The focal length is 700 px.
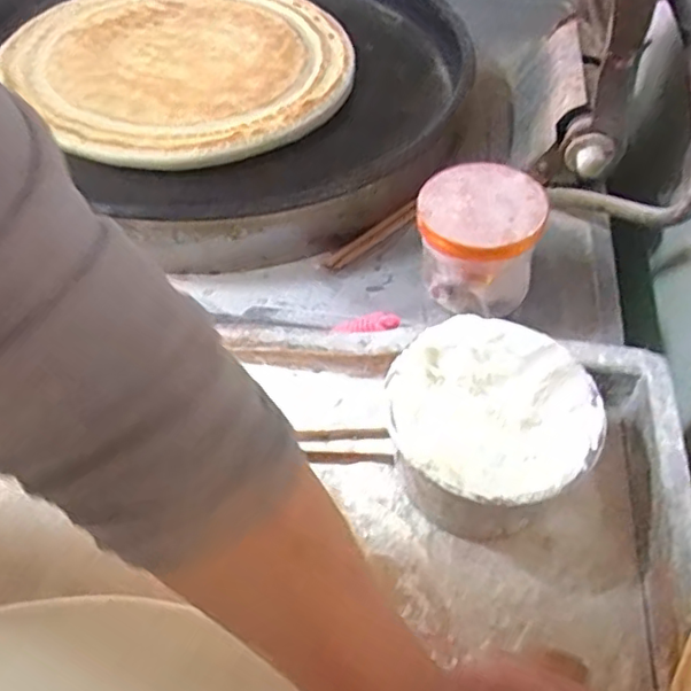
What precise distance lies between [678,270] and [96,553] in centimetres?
52.1

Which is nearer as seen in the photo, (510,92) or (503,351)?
(503,351)

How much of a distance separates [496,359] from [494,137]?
0.41 meters

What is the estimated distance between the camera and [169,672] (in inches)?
15.62

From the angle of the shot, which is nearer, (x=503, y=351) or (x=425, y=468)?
(x=425, y=468)

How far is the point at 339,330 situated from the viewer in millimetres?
540

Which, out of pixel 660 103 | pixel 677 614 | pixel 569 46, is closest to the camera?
pixel 677 614

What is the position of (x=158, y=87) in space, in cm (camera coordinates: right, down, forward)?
(-19.6, -27.1, 73.4)

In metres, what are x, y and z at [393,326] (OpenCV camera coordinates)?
(0.036, -0.014, 0.526)

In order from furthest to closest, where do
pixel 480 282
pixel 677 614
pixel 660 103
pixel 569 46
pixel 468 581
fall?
pixel 660 103
pixel 569 46
pixel 480 282
pixel 468 581
pixel 677 614

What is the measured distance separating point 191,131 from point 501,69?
0.37 metres

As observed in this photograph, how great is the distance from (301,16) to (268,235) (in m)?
0.37

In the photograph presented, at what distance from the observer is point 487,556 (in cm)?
44.9

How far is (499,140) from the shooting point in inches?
30.53

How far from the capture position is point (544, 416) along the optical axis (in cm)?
43.9

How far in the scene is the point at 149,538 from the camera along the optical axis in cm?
29.3

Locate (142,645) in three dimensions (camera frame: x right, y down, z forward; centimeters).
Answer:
(-11.8, 17.4, 40.4)

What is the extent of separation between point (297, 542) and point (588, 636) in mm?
208

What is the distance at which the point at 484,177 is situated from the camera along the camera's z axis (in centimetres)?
53.6

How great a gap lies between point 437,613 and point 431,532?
2.02 inches

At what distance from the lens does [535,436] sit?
1.429 feet

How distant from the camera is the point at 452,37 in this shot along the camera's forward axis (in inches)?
30.38
